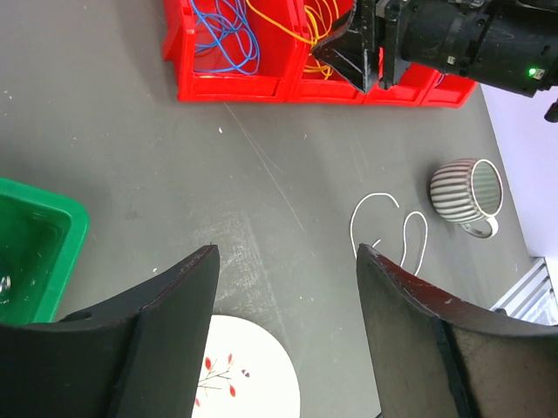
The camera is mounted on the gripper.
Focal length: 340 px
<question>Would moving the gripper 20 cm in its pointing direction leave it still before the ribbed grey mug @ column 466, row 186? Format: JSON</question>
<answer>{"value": true}</answer>
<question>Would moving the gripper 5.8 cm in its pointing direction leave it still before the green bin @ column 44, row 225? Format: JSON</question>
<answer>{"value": true}</answer>
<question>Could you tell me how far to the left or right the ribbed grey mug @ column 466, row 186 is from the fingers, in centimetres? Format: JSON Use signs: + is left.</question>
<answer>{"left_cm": -25.8}</answer>
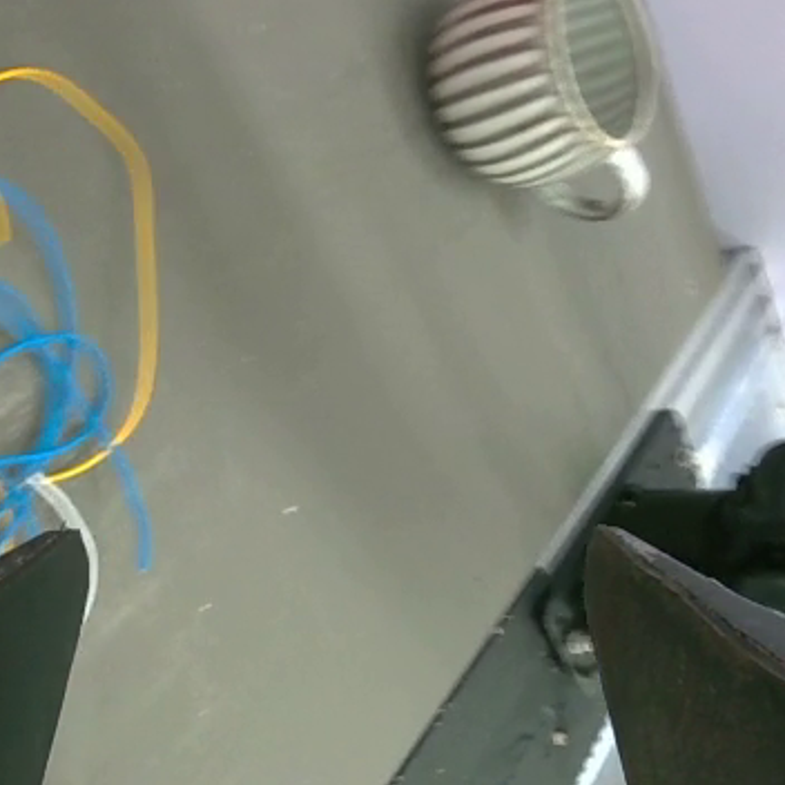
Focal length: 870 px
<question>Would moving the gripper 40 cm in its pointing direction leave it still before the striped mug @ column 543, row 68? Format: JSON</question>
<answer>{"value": false}</answer>
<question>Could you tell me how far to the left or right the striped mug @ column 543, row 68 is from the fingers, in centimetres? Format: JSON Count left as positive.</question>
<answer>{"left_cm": -9.1}</answer>
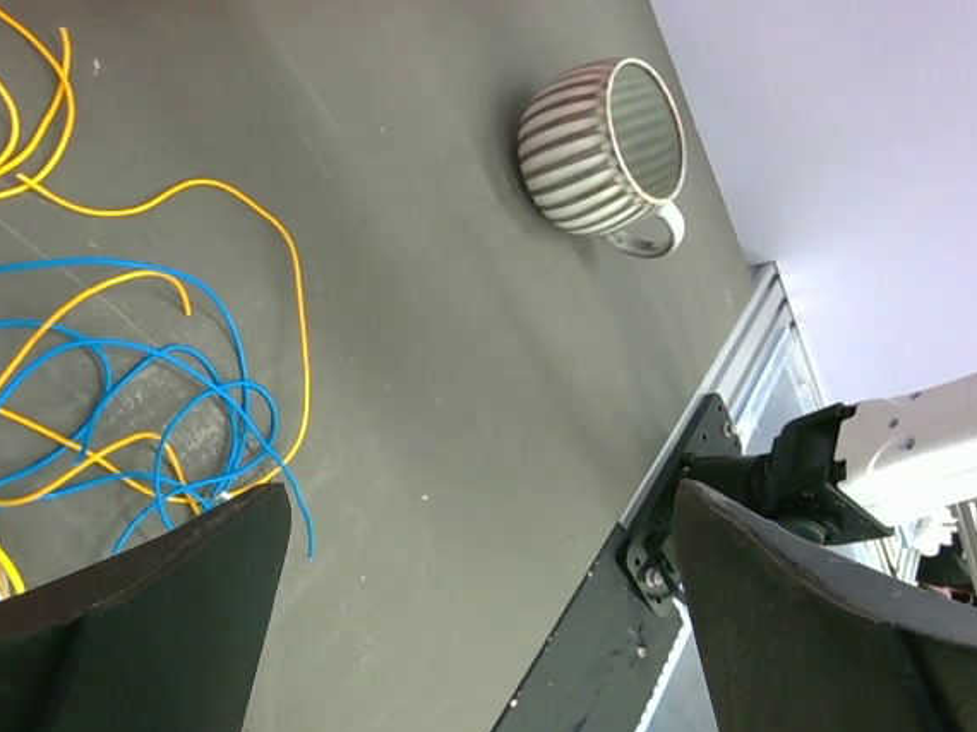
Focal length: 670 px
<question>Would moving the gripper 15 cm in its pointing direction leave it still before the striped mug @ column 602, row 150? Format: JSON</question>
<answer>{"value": true}</answer>
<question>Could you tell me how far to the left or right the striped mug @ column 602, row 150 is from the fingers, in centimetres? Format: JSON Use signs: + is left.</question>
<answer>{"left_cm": -7.0}</answer>
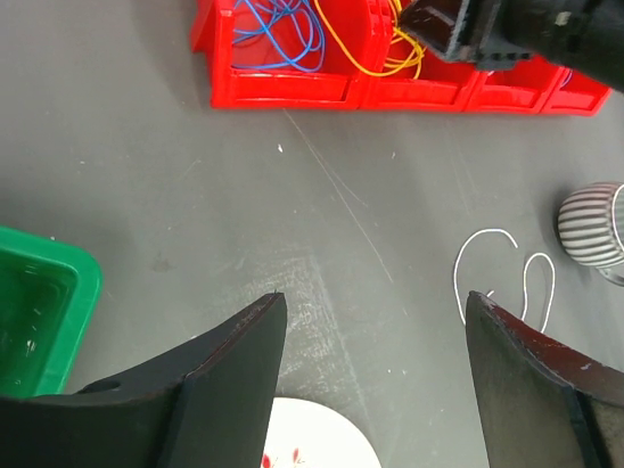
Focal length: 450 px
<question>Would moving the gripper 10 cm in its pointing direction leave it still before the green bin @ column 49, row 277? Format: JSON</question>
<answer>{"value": false}</answer>
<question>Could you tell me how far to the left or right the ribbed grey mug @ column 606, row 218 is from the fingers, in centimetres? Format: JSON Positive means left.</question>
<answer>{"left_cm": -25.3}</answer>
